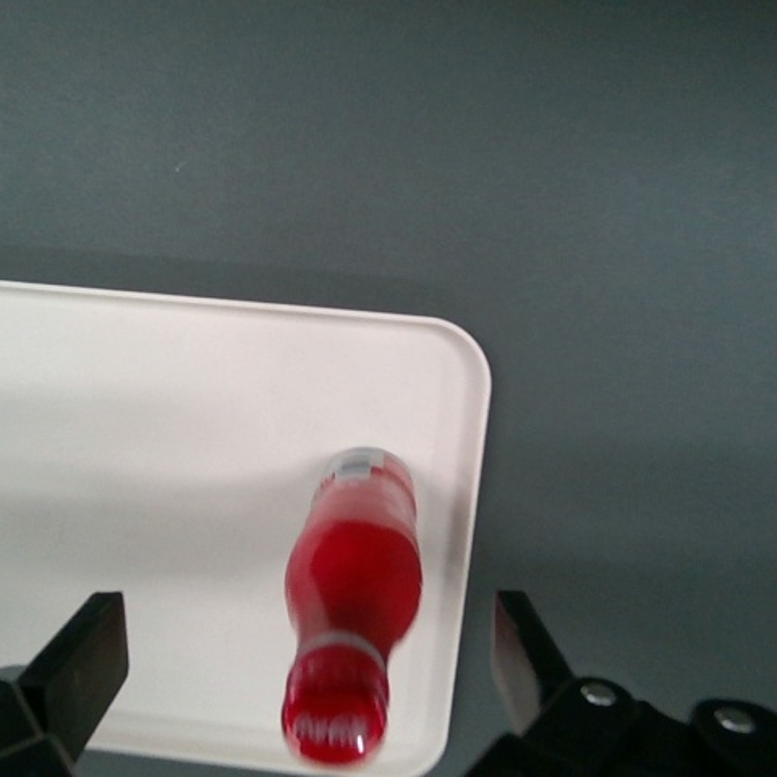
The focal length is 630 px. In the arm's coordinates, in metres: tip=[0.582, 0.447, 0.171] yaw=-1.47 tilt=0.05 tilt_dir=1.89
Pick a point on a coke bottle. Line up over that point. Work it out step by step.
Coke bottle: at (352, 622)
Spot straight below the gripper: (342, 440)
Gap right in the picture ≈ 0.010 m
Gap up in the picture ≈ -0.026 m
Picture right, in the arm's axes = (cos(yaw), sin(yaw)) = (cos(-1.47), sin(-1.47)) = (0.101, -0.995)
Picture up, in the arm's axes = (-sin(yaw), cos(yaw)) = (0.995, 0.101)
Move = gap right * picture right + gap up * picture up = 0.010 * (0.101, -0.995) + (-0.026) * (0.995, 0.101) = (-0.025, -0.013) m
Goal = tip + move = (0.582, 0.447) + (-0.025, -0.013) = (0.557, 0.434) m
Length of the move = sqrt((-0.025)^2 + (-0.013)^2) = 0.028 m
Already lined up (within 0.02 m)? 0.028 >= 0.02, so no
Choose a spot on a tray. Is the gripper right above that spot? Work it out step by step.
Tray: at (62, 488)
Spot straight below the gripper: (342, 440)
Gap right in the picture ≈ -0.158 m
Gap up in the picture ≈ -0.025 m
Picture right, in the arm's axes = (cos(yaw), sin(yaw)) = (cos(-1.47), sin(-1.47)) = (0.101, -0.995)
Picture up, in the arm's axes = (-sin(yaw), cos(yaw)) = (0.995, 0.101)
Move = gap right * picture right + gap up * picture up = -0.158 * (0.101, -0.995) + (-0.025) * (0.995, 0.101) = (-0.041, 0.155) m
Goal = tip + move = (0.582, 0.447) + (-0.041, 0.155) = (0.541, 0.602) m
Length of the move = sqrt((-0.041)^2 + 0.155^2) = 0.160 m
Lined up (within 0.02 m)? 0.160 >= 0.02, so no
